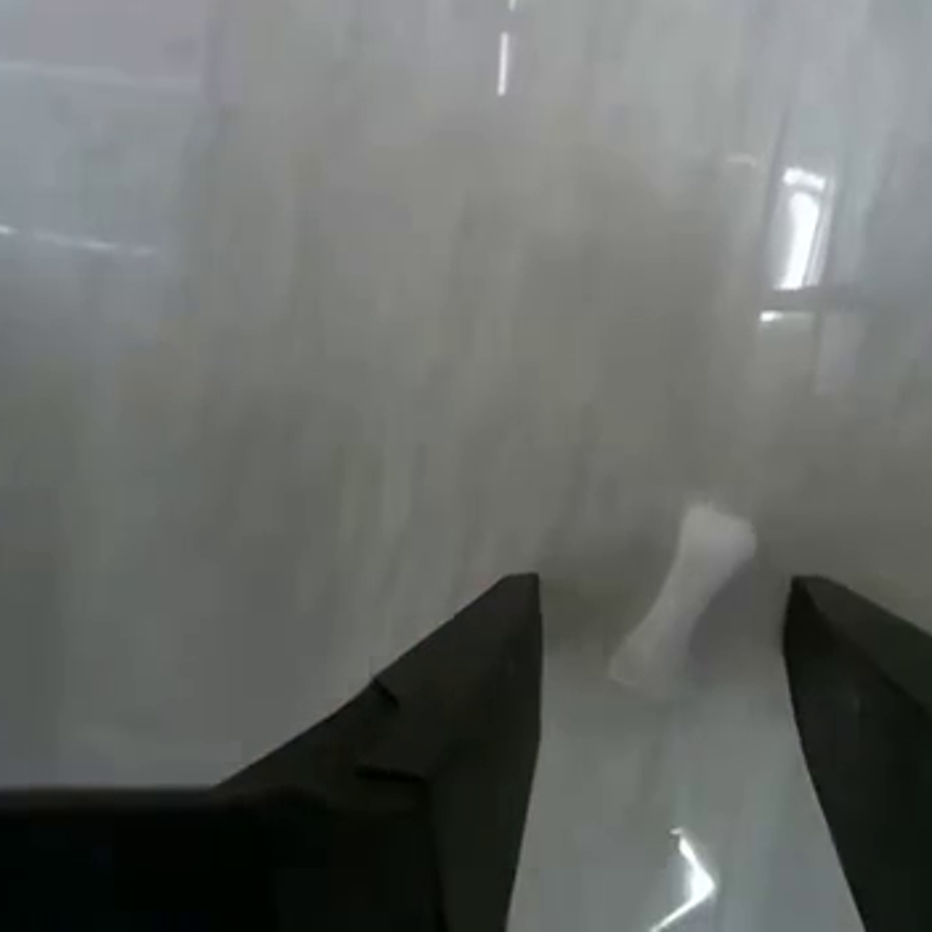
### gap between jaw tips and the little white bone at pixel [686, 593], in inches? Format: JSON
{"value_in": 0.5}

